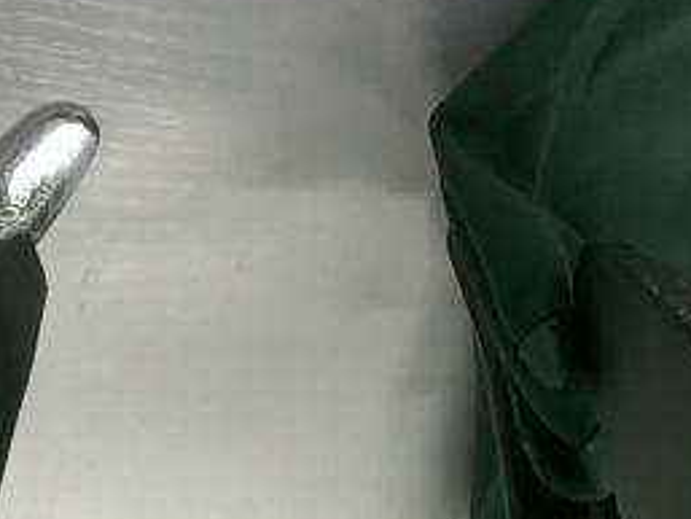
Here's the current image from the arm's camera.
- Is point (x=49, y=329) less than 40 cm from the camera?
(1) Yes (2) No
- 1
- Can you estimate how far point (x=267, y=235) is from point (x=625, y=133)?
(1) 8.0 cm (2) 18.9 cm (3) 5.2 cm (4) 12.3 cm
- 1
- What depth does the camera see point (x=356, y=178) at?
(1) 20.5 cm (2) 29.3 cm
- 1
- Depth comparison between point (x=552, y=1) and point (x=259, y=289): which is farther?
(1) point (x=259, y=289) (2) point (x=552, y=1)
- 1
- what depth is point (x=267, y=235) at
(1) 33.1 cm (2) 20.7 cm (3) 53.0 cm
- 2
- Now determine: point (x=625, y=133) or point (x=289, y=33), which is farther from the camera?
(1) point (x=289, y=33) (2) point (x=625, y=133)
- 2
- How far is point (x=49, y=329) to point (x=552, y=1)?
(1) 19.8 cm (2) 11.2 cm
- 2
- What's the distance between point (x=259, y=289) and point (x=289, y=33)?
(1) 6.6 cm (2) 1.9 cm (3) 12.4 cm (4) 3.5 cm
- 1
